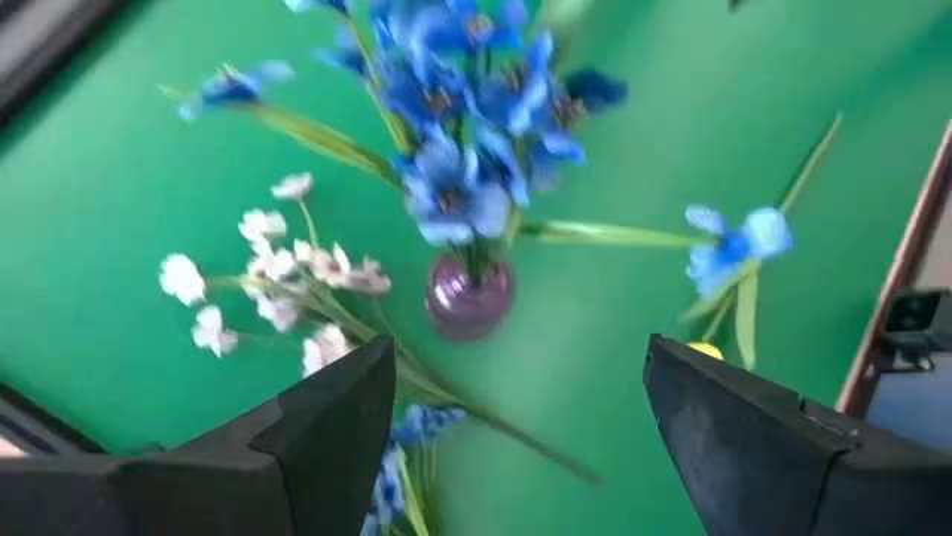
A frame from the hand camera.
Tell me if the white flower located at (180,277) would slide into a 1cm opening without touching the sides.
No
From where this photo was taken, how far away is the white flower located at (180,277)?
36.0cm
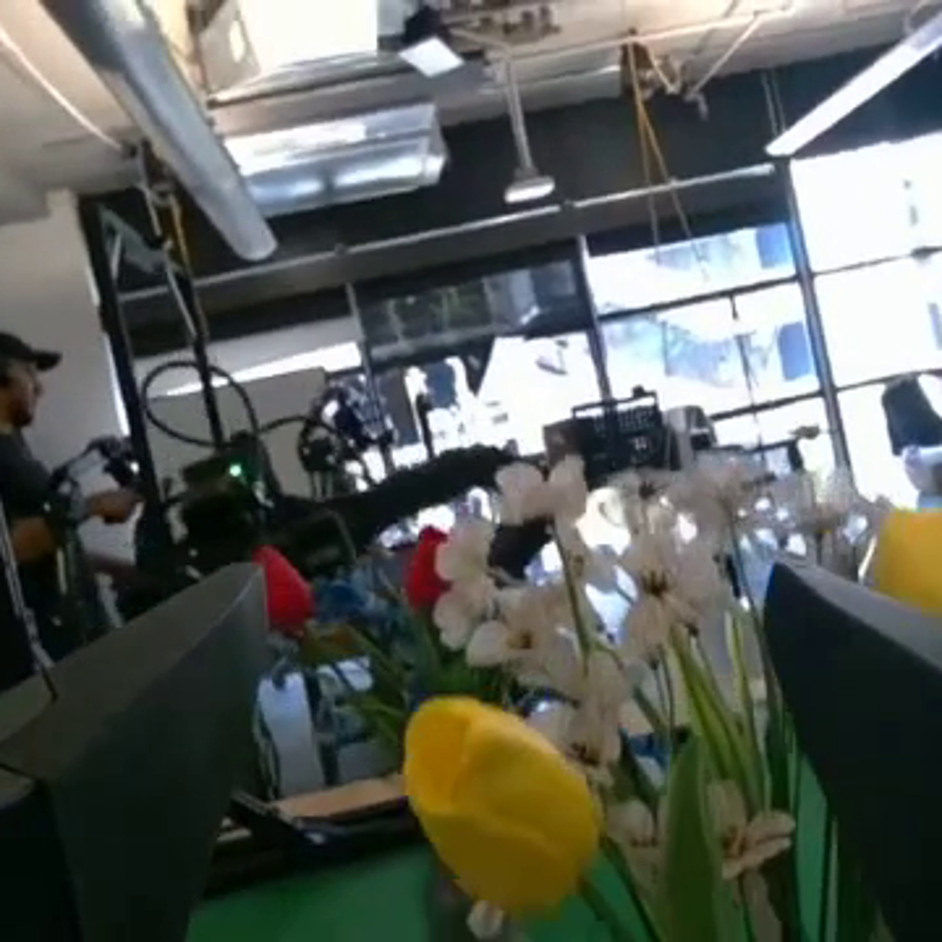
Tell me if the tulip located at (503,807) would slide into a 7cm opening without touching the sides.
Yes
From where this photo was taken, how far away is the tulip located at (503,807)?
16.2cm
